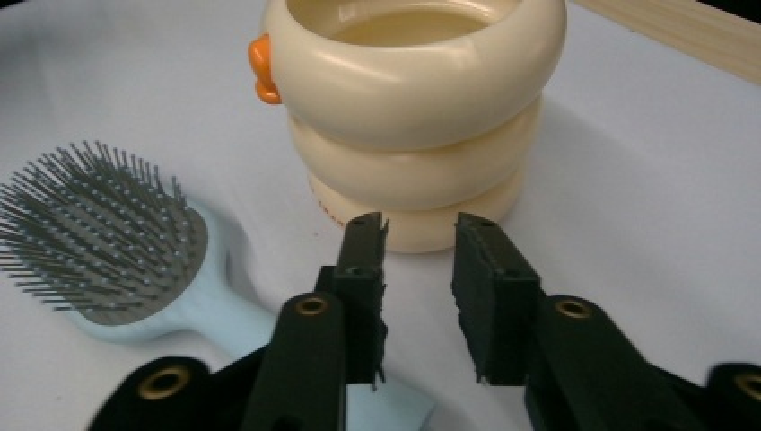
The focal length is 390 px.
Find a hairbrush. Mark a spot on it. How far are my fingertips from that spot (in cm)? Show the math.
Where the fingertips would meet: pixel (411, 238), depth ≈ 11.2 cm
Hairbrush: pixel (112, 248), depth ≈ 16.8 cm
Ahead = object depth - fingertip depth = 16.8 - 11.2 = 5.6 cm
Right of the fingertips ≈ -12.5 cm
Down from the fingertips ≈ 0.8 cm
Distance = √(ahead² + right² + down²) = √(5.6² + (-12.5)² + 0.8²) = 13.7 cm
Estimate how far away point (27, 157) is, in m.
0.250
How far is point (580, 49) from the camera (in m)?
0.250
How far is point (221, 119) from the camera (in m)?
0.250
